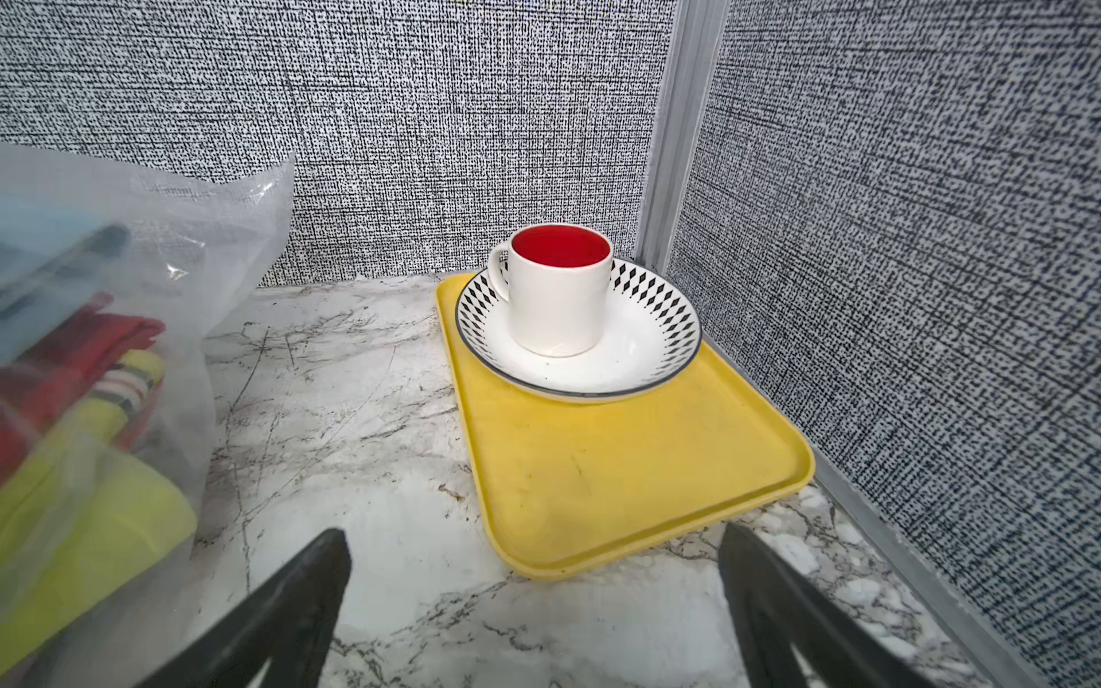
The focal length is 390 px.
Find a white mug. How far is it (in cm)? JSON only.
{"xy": [560, 299], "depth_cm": 29.4}
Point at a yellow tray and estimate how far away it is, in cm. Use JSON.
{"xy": [626, 494], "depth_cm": 23.8}
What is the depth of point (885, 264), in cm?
27.9
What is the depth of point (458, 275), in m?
0.44
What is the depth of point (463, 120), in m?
0.39
